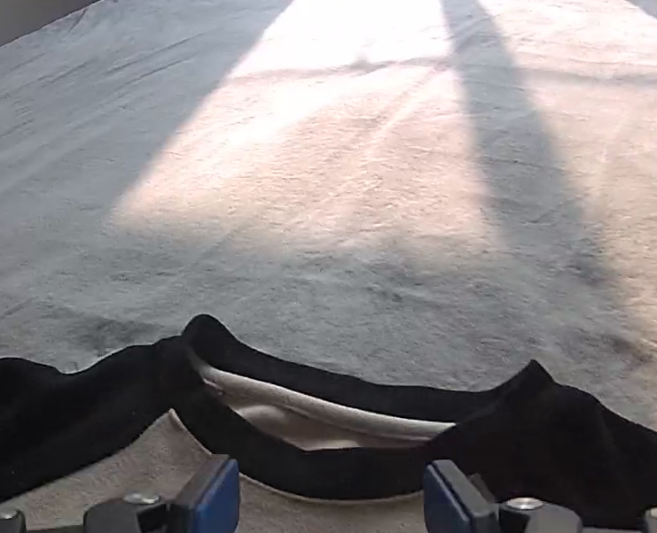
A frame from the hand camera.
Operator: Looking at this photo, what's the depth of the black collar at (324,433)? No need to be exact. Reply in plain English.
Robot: The z-distance from the camera to the black collar at (324,433) is 25 cm.
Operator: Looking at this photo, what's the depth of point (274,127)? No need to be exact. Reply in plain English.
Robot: The z-distance from the camera to point (274,127) is 55 cm.
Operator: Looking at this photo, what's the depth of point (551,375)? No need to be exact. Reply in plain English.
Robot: The z-distance from the camera to point (551,375) is 27 cm.
